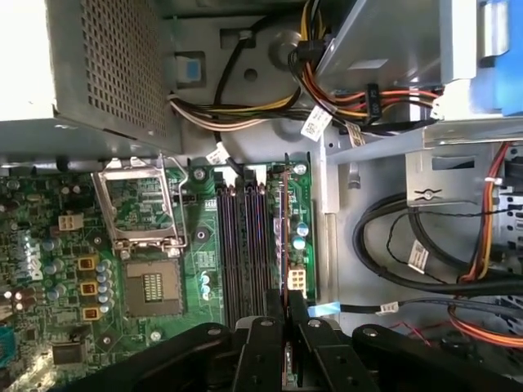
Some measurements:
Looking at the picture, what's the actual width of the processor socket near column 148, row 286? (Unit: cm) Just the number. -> 4.0
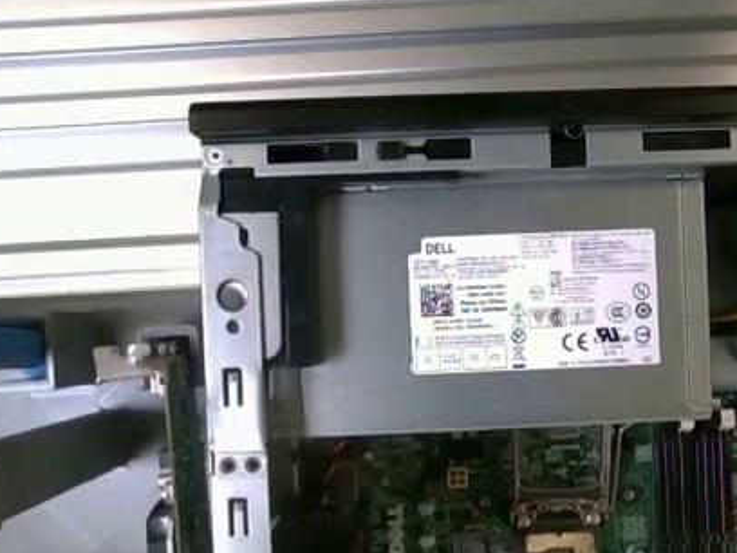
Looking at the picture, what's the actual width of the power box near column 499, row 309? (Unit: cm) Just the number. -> 7.7
